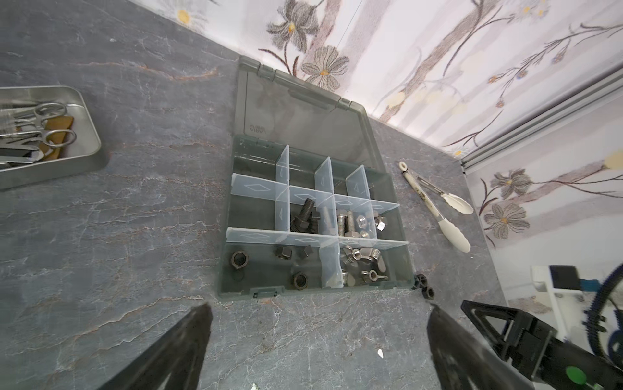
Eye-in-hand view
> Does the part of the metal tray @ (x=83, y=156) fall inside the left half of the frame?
yes
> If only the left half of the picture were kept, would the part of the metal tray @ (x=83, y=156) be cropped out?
no
